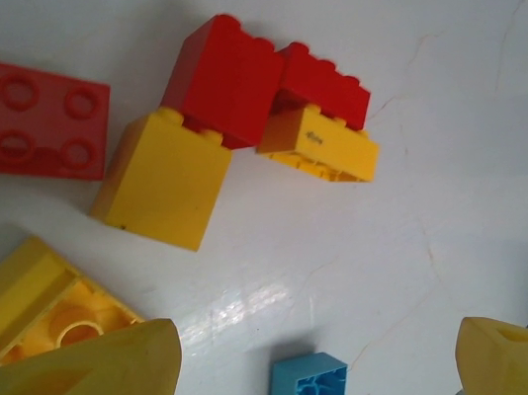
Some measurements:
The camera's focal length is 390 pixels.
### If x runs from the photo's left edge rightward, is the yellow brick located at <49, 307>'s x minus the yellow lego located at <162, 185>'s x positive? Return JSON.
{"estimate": "no"}

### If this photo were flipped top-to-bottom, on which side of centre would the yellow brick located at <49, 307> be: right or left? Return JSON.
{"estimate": "left"}

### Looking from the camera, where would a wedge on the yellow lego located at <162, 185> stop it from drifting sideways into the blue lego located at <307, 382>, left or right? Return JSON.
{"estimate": "right"}

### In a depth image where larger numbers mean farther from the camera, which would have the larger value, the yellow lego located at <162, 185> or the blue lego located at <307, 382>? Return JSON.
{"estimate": "the blue lego"}

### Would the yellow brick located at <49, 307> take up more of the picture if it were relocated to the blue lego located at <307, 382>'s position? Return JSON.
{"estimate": "no"}

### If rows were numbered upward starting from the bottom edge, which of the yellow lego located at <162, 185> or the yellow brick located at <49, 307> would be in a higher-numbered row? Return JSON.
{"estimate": "the yellow lego"}

